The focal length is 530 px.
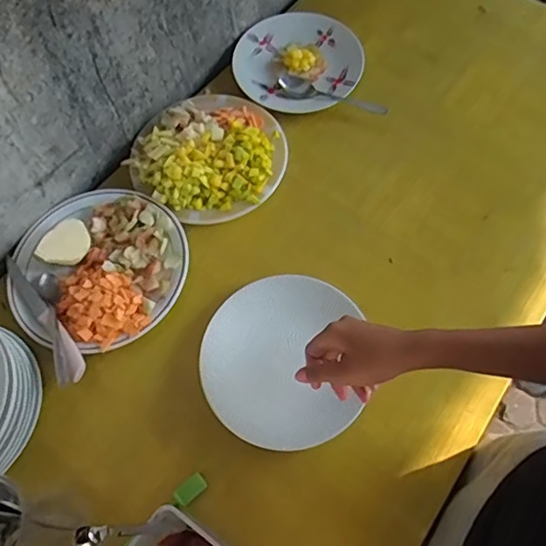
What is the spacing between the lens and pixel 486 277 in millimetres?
690

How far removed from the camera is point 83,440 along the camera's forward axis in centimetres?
63.9

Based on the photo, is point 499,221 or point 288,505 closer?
point 288,505

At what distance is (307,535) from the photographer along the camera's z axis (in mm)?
581

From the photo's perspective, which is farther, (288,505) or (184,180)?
(184,180)

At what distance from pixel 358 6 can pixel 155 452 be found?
795 mm

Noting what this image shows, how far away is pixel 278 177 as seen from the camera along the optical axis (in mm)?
751

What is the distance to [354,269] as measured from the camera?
27.83 inches

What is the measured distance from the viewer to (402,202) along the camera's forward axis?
73.4 centimetres

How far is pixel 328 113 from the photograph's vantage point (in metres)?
0.81

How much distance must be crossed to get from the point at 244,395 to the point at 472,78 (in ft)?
1.99

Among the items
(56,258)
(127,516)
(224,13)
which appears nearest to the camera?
(127,516)

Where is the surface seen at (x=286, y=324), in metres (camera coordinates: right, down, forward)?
(0.018, 0.062, 0.654)

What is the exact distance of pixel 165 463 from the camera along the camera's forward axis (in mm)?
621

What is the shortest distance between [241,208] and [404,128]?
274 mm

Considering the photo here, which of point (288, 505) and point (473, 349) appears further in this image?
point (288, 505)

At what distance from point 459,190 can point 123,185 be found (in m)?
0.48

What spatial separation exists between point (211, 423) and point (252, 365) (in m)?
0.08

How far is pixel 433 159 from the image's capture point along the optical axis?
0.75m

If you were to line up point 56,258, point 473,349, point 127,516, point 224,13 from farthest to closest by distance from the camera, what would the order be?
point 224,13
point 56,258
point 127,516
point 473,349

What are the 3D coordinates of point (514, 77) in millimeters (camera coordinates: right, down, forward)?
(386, -313, 815)

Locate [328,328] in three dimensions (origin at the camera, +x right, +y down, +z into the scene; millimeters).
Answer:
(55, 53, 519)

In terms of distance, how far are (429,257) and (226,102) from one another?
388 mm
